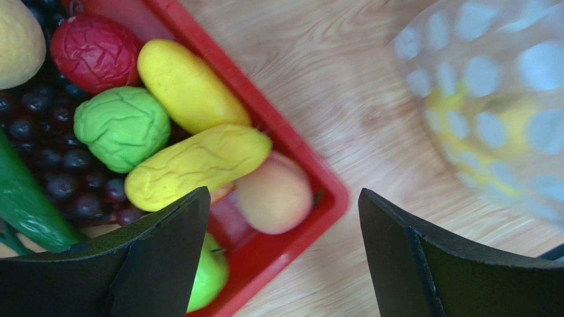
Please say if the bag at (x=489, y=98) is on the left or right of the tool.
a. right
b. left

a

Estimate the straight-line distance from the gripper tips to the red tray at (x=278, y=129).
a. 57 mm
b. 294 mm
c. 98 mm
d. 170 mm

c

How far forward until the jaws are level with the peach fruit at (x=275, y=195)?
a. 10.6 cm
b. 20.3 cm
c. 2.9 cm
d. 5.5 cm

d

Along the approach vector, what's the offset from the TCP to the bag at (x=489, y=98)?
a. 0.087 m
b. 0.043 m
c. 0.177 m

a

